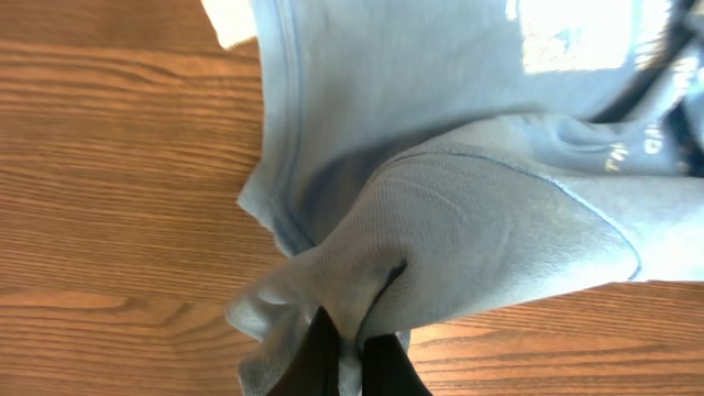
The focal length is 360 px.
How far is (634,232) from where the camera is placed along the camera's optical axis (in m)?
0.202

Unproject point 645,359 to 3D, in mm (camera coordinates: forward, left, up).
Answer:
(240, -198, -109)

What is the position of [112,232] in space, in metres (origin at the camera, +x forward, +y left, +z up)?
(0.232, 0.157, -0.022)

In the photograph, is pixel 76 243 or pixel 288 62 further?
pixel 76 243

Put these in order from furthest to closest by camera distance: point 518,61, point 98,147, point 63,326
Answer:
point 63,326 > point 98,147 > point 518,61

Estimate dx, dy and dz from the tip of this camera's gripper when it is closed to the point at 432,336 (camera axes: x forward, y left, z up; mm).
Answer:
(149, -55, -60)

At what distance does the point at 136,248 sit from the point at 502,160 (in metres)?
0.234

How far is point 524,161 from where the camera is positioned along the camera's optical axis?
19.7 cm

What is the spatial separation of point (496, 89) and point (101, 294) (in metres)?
0.289

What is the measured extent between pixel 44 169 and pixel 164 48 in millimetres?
113

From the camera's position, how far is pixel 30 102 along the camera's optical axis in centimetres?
20.8

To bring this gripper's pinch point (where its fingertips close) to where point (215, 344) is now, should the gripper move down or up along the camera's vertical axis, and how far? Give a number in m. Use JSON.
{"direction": "down", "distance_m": 0.072}

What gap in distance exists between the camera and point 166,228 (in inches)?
9.01

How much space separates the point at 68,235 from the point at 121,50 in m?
0.129

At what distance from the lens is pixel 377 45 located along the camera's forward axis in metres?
0.188

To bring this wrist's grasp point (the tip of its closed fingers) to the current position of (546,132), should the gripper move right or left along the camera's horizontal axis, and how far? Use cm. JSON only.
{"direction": "right", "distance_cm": 10.8}

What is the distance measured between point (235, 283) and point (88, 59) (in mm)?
157

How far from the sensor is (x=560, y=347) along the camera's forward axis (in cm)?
24.1

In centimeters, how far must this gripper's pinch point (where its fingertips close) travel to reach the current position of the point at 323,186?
12.7

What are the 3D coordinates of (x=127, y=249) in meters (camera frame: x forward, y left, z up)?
(0.235, 0.150, -0.033)

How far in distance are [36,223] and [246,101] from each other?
168 mm

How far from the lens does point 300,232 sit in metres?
0.222

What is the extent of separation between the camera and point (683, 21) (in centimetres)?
17.7

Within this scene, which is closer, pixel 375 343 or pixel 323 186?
pixel 375 343

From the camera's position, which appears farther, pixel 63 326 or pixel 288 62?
pixel 63 326

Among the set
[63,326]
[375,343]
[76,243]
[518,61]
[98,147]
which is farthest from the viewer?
[63,326]

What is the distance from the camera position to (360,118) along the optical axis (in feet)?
0.657
